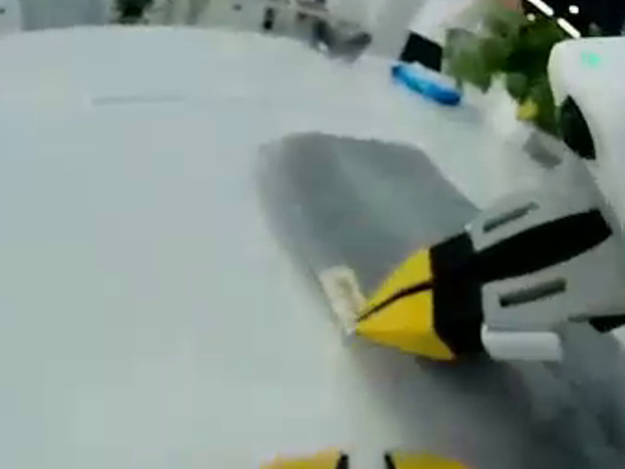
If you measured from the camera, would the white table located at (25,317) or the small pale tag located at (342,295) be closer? The white table
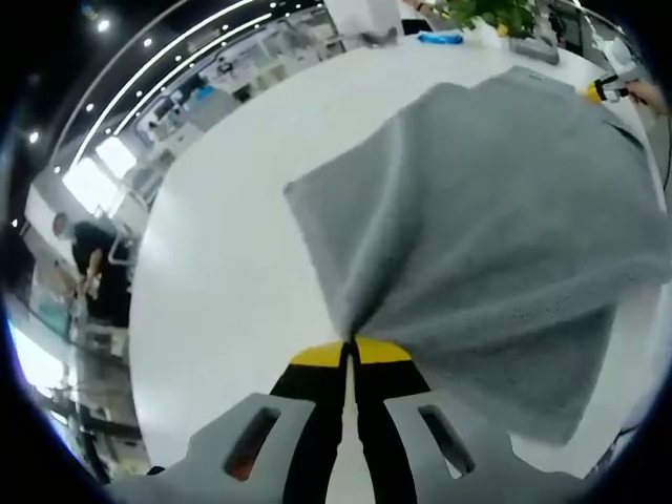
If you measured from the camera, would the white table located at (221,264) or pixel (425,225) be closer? Pixel (425,225)
